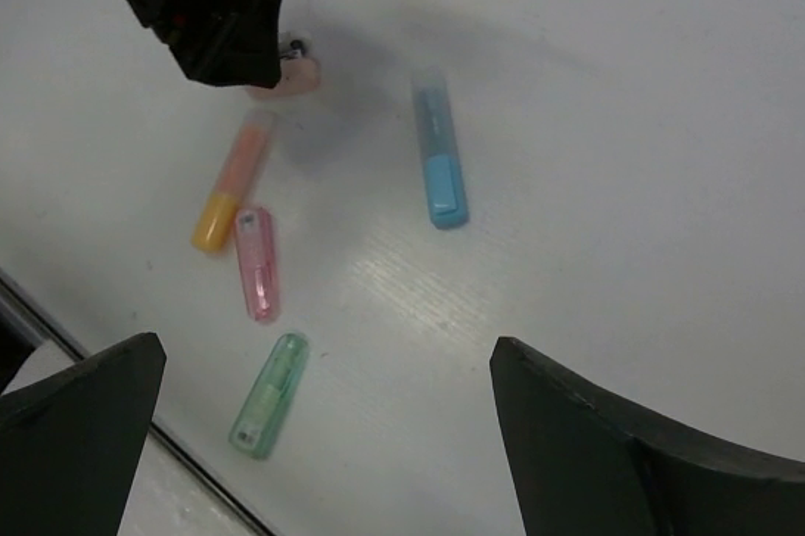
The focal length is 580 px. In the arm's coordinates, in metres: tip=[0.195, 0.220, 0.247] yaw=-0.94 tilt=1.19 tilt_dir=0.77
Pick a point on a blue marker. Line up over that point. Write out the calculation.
Blue marker: at (429, 92)
Going straight down, the gripper lands at: (457, 408)
Error right in the picture ≈ -0.006 m
Error up in the picture ≈ 0.216 m
Picture right, in the arm's axes = (cos(yaw), sin(yaw)) = (cos(-0.94), sin(-0.94)) = (0.590, -0.808)
Picture up, in the arm's axes = (-sin(yaw), cos(yaw)) = (0.808, 0.590)
Move = error right × picture right + error up × picture up = -0.006 × (0.590, -0.808) + 0.216 × (0.808, 0.590) = (0.171, 0.132) m
New position = tip + move = (0.195, 0.220) + (0.171, 0.132) = (0.366, 0.352) m
Distance to move = √(0.171² + 0.132²) = 0.216 m
Lined up before the move (within 0.02 m)? 0.216 ≥ 0.02, so no
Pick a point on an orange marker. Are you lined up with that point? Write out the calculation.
Orange marker: at (213, 228)
Going straight down, the gripper lands at: (457, 408)
Error right in the picture ≈ -0.168 m
Error up in the picture ≈ 0.130 m
Picture right, in the arm's axes = (cos(yaw), sin(yaw)) = (cos(-0.94), sin(-0.94)) = (0.590, -0.808)
Picture up, in the arm's axes = (-sin(yaw), cos(yaw)) = (0.808, 0.590)
Move = error right × picture right + error up × picture up = -0.168 × (0.590, -0.808) + 0.130 × (0.808, 0.590) = (0.006, 0.212) m
New position = tip + move = (0.195, 0.220) + (0.006, 0.212) = (0.201, 0.432) m
Distance to move = √(0.006² + 0.212²) = 0.212 m
Lined up (within 0.02 m)? 0.212 ≥ 0.02, so no
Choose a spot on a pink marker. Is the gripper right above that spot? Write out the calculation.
Pink marker: at (252, 221)
Going straight down, the gripper lands at: (457, 408)
Error right in the picture ≈ -0.138 m
Error up in the picture ≈ 0.134 m
Picture right, in the arm's axes = (cos(yaw), sin(yaw)) = (cos(-0.94), sin(-0.94)) = (0.590, -0.808)
Picture up, in the arm's axes = (-sin(yaw), cos(yaw)) = (0.808, 0.590)
Move = error right × picture right + error up × picture up = -0.138 × (0.590, -0.808) + 0.134 × (0.808, 0.590) = (0.027, 0.191) m
New position = tip + move = (0.195, 0.220) + (0.027, 0.191) = (0.222, 0.411) m
Distance to move = √(0.027² + 0.191²) = 0.193 m
Lined up (within 0.02 m)? 0.193 ≥ 0.02, so no
